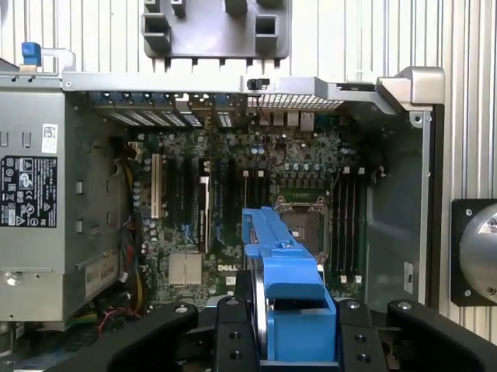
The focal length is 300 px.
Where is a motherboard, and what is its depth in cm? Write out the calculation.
Location: (320, 156)
Edge pixels: (138, 218), (357, 202)
Apparent size = √((357 - 138)² + (218 - 202)²) = 220 px
True size ≈ 30.1 cm
Distance = focal length · true size / apparent size = 300 · 30.1 / 220 = 41.0 cm
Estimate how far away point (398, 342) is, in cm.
9.7
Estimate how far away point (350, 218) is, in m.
0.419
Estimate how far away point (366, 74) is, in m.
0.442
